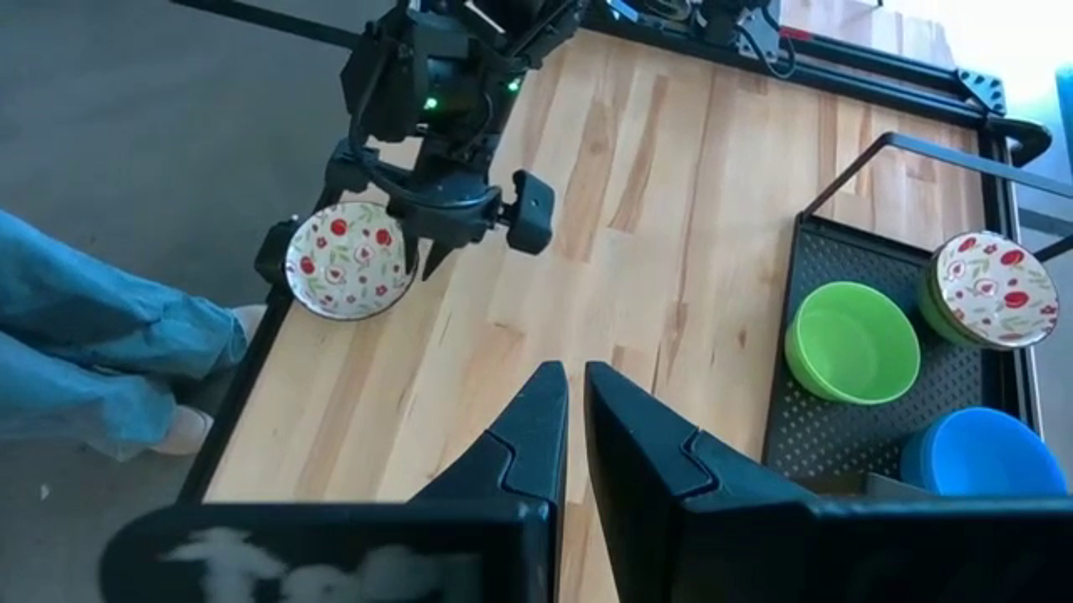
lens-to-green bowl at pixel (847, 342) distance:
21.9in.
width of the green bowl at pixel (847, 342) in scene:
4.9in.
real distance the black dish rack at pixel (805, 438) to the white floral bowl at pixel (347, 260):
18.6in.
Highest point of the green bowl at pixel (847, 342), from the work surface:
2.1in.
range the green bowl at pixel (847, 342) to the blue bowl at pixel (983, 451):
5.9in.
